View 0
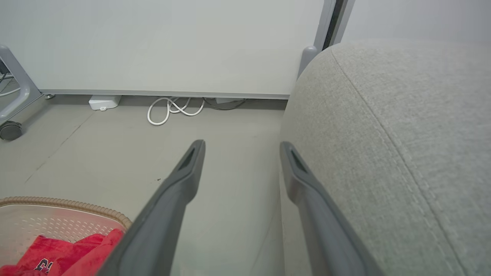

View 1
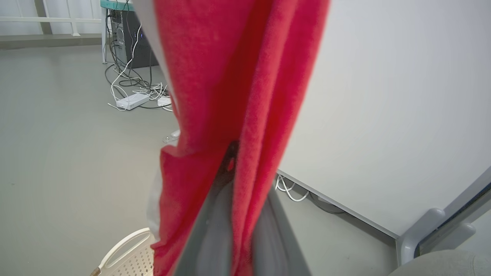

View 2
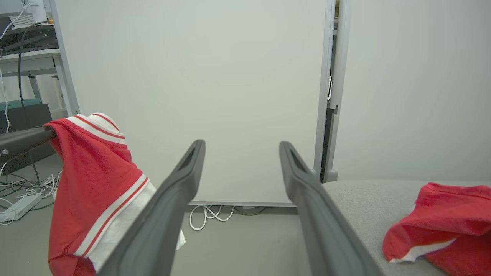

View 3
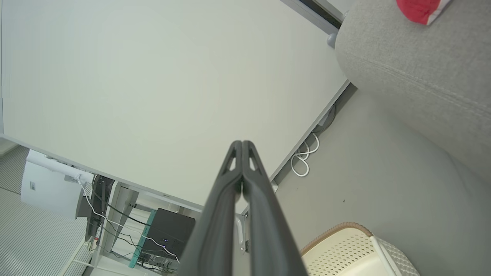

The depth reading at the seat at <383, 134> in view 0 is 13.5cm.
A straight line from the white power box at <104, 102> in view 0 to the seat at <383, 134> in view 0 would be 83.3cm long.
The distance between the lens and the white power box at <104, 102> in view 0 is 67.9cm.
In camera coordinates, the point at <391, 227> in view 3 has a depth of 45.0cm.
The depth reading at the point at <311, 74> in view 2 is 64.3cm.
